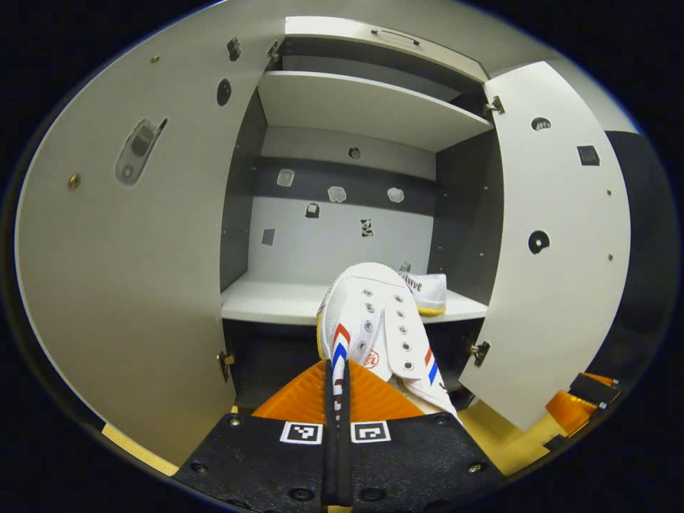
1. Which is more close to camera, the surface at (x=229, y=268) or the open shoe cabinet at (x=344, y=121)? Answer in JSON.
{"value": "surface at (x=229, y=268)"}
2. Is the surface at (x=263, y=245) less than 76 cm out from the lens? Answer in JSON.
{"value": true}
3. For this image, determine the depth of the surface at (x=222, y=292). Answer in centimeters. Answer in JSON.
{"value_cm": 33.8}
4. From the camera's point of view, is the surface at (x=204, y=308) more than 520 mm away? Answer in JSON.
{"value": false}
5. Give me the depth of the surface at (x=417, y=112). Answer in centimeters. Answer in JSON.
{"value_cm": 37.7}
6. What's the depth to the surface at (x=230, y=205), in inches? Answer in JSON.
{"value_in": 13.2}
